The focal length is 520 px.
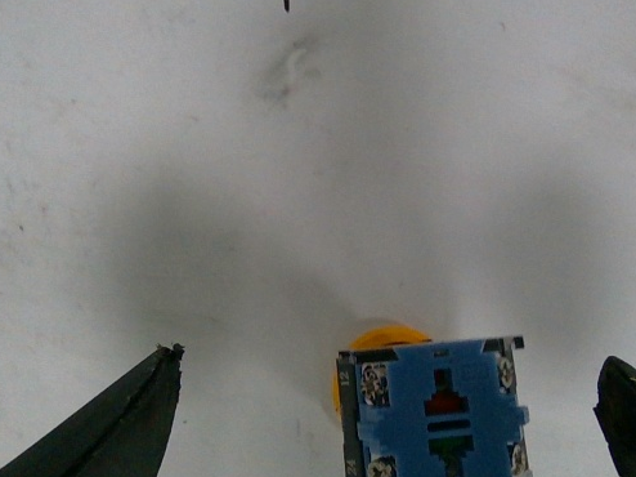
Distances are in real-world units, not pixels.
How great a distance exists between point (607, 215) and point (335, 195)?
9.5 cm

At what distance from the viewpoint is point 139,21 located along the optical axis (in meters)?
0.187

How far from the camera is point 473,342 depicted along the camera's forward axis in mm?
94

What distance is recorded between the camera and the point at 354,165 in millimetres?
178

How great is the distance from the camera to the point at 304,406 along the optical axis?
16.2 cm

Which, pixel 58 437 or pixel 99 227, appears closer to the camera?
pixel 58 437

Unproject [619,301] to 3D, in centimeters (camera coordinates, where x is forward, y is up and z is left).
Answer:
(16.9, -2.1, -10.2)

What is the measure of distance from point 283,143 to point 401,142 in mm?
41

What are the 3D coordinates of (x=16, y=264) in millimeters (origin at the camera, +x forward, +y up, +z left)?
(171, -9, 99)

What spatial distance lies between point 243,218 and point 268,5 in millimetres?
80

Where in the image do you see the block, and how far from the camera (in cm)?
(443,427), 9.2 cm

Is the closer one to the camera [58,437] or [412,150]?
[58,437]

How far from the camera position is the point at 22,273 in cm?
17.0

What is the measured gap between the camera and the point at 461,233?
173 millimetres

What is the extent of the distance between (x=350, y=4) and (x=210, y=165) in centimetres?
7.9

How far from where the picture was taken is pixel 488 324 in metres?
0.167

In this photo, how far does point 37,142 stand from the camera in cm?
17.9
